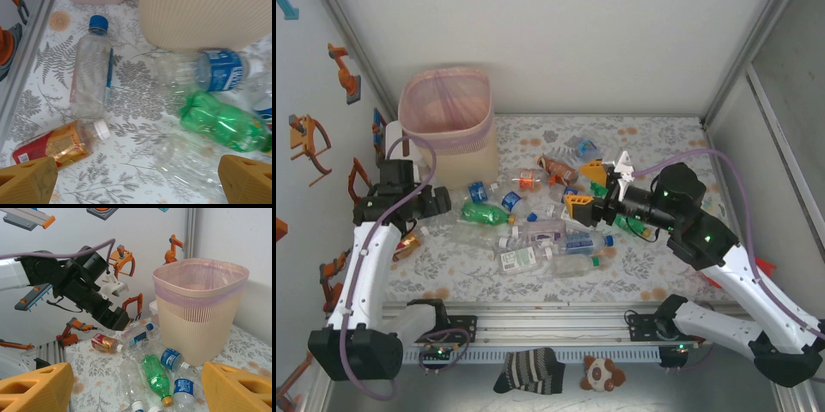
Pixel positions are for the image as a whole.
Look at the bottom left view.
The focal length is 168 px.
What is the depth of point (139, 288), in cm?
85.5
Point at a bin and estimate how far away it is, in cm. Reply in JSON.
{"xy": [199, 322], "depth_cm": 46.2}
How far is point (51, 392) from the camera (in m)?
0.07
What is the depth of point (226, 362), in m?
0.57
